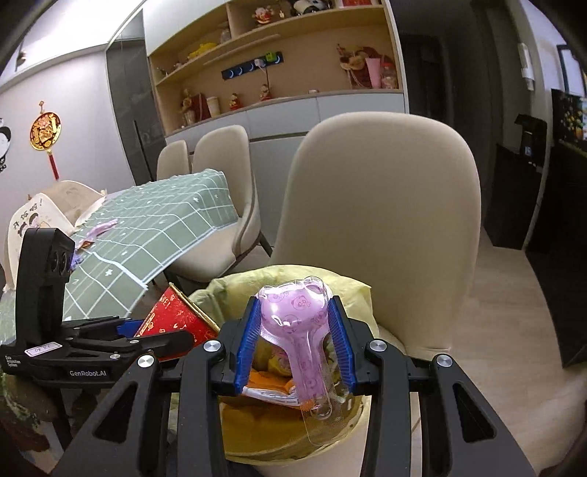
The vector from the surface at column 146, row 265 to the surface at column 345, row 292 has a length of 0.276 metres.
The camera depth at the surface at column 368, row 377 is 0.065 metres.
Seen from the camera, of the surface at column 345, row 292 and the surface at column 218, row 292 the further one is the surface at column 218, row 292.
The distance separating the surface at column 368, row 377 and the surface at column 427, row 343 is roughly 0.375 metres.
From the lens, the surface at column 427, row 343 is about 0.337 metres away.
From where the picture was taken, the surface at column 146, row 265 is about 0.282 metres away.
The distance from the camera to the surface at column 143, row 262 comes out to 0.282 metres.
